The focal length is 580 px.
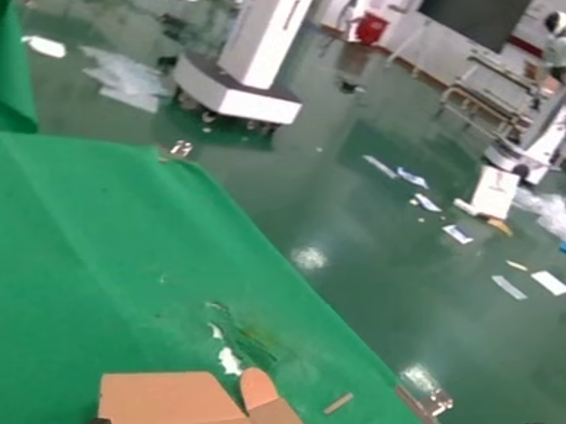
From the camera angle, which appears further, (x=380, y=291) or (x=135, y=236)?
(x=380, y=291)

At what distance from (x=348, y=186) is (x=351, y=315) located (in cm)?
117.5

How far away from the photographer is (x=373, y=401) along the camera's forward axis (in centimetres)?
61.9

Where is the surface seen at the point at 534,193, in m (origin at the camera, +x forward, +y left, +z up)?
(4.711, -2.075, 0.153)

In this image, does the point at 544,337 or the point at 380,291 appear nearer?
the point at 380,291

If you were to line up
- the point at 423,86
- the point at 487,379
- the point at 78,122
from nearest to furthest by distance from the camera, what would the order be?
the point at 487,379, the point at 78,122, the point at 423,86

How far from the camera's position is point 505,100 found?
5736mm

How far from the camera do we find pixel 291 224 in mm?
2535

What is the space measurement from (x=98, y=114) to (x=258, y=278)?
217.3 centimetres

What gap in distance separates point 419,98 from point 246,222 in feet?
17.591

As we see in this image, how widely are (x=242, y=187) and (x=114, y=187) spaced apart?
6.279 ft

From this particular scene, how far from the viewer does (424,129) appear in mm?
4973

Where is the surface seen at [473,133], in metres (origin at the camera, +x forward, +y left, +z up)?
(5.617, -1.873, 0.773)

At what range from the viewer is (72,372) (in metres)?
0.472

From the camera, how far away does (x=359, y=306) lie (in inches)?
86.62

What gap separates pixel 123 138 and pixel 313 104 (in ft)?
6.316

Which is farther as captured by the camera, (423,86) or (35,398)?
(423,86)

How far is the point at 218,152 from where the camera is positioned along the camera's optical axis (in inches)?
112.82

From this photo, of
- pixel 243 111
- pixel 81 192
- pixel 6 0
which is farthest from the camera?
pixel 243 111

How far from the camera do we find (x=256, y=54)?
290.9 centimetres

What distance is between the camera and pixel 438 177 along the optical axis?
399.2 centimetres

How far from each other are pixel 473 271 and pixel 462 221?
0.646 meters

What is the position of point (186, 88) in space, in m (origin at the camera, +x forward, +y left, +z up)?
(3.006, 0.509, 0.654)
